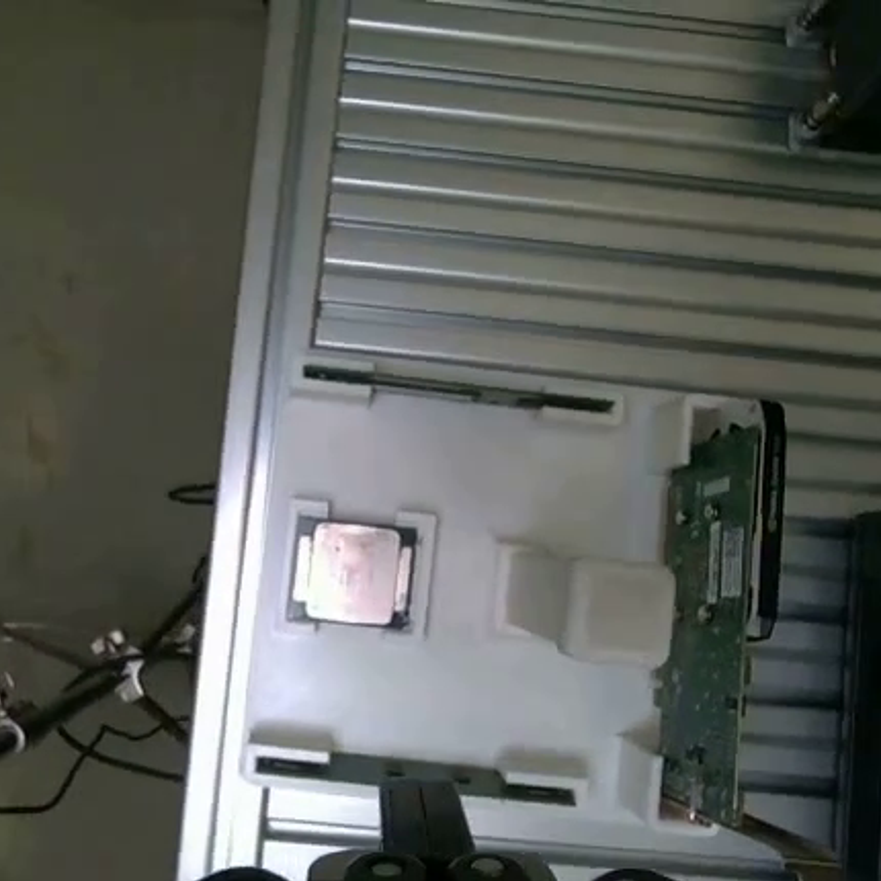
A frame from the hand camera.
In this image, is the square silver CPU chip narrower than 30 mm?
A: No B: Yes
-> A: No
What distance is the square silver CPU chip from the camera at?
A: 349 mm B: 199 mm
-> A: 349 mm
